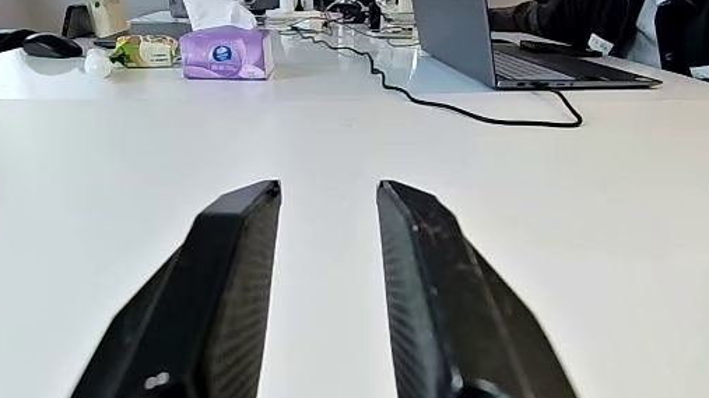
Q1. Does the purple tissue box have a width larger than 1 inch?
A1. Yes.

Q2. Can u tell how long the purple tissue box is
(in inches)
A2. About 5.0 inches.

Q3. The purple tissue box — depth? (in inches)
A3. About 23.9 inches.

